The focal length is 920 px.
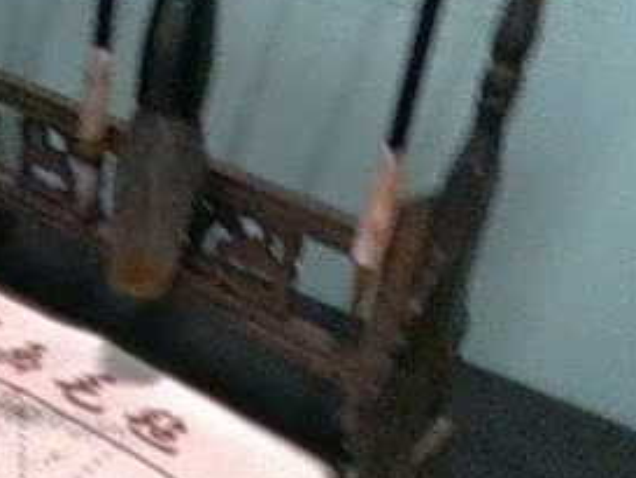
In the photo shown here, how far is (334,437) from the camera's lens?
36.9 centimetres

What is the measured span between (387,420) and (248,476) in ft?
0.232

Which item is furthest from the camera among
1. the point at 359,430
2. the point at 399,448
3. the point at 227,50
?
the point at 227,50

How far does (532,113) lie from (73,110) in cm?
19.4

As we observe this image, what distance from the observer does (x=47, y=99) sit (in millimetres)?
359

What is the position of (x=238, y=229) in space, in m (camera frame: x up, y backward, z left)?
(0.003, -0.330, 0.029)

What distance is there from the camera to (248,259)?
33.1 cm

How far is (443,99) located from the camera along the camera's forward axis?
42.0 cm

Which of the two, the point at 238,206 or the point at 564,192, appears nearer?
the point at 238,206

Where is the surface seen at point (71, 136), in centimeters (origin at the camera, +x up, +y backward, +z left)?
(4.1, -35.8, 9.8)

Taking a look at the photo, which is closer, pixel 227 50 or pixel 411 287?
pixel 411 287

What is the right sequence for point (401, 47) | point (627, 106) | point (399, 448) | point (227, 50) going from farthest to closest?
point (227, 50) → point (401, 47) → point (627, 106) → point (399, 448)

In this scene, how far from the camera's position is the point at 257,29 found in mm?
448

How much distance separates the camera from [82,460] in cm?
32.5

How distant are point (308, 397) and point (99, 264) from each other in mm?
138

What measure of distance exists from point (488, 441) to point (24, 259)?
23.7 centimetres

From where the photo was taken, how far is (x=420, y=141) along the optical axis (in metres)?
0.428

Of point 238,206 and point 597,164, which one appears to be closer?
point 238,206

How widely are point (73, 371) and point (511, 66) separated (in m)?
0.215

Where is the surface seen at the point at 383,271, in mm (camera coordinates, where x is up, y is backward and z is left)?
(-10, -293, -20)

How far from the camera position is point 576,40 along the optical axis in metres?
0.392

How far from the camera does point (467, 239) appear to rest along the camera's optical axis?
27.9cm

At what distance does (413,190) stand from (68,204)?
0.520 feet
